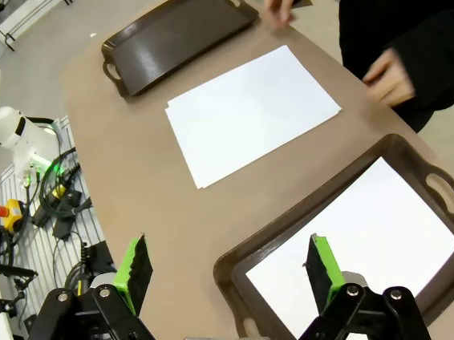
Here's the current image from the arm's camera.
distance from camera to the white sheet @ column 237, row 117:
0.564 m
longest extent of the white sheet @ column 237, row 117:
0.302 m
